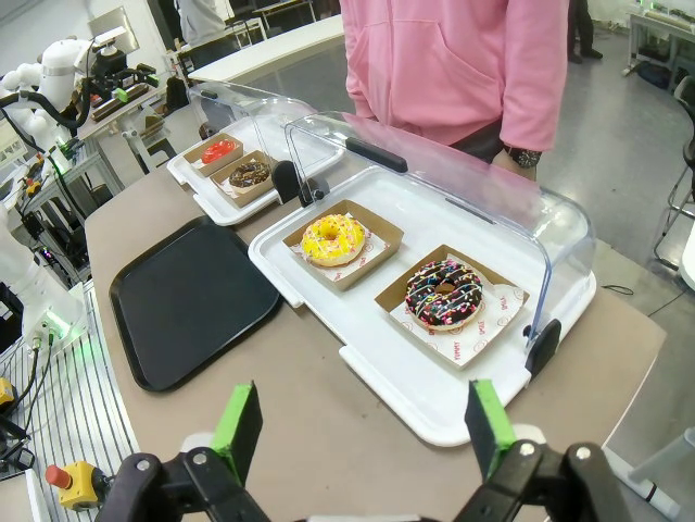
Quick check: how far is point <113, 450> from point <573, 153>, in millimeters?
2416mm
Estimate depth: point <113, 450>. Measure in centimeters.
58.3cm
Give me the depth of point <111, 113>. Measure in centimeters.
190.0cm
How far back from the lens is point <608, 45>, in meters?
3.195m
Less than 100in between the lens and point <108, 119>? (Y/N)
Y
